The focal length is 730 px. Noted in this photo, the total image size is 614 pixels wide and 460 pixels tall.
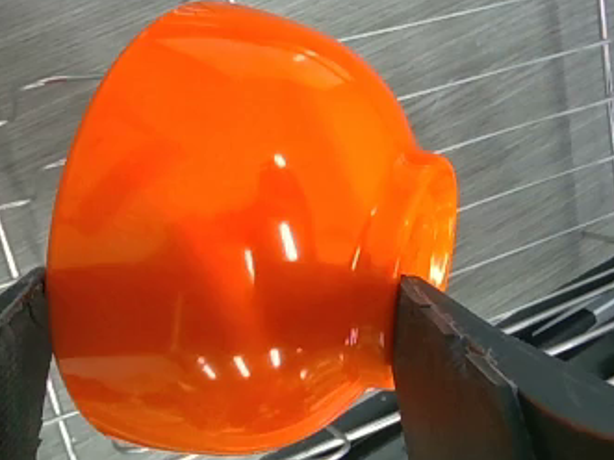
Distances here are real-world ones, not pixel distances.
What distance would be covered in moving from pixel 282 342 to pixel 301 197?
0.027 metres

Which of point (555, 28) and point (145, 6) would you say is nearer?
point (145, 6)

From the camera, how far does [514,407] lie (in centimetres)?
9.0

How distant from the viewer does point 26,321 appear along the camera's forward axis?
0.123 m

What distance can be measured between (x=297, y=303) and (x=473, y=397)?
4.0 cm

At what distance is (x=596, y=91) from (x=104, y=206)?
13.54 inches

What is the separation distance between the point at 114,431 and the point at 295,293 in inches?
1.89

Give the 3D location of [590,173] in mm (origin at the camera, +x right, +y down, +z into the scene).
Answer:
(156, -32, 415)

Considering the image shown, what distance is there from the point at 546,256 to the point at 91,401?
324 millimetres

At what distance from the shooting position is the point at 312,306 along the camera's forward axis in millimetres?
135

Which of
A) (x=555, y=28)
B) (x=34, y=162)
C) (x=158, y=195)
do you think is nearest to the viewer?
(x=158, y=195)

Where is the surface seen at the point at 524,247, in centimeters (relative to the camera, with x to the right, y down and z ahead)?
(11.7, 0.9, 40.6)

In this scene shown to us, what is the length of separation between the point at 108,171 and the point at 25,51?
177 mm

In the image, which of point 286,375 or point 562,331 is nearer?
point 286,375

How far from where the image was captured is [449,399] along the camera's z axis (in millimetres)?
115

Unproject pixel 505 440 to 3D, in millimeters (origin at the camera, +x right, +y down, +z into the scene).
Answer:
(24, 26, 92)

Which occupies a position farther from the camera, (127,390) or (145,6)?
(145,6)

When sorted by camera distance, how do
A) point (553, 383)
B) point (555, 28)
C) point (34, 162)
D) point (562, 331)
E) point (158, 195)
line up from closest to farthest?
point (553, 383) → point (158, 195) → point (34, 162) → point (555, 28) → point (562, 331)

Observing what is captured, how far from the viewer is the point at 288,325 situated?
0.439 feet

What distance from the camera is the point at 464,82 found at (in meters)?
0.367

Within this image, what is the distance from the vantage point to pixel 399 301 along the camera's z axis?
14.3 centimetres

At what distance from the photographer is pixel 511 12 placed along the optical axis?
14.63 inches

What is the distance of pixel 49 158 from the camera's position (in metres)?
0.291
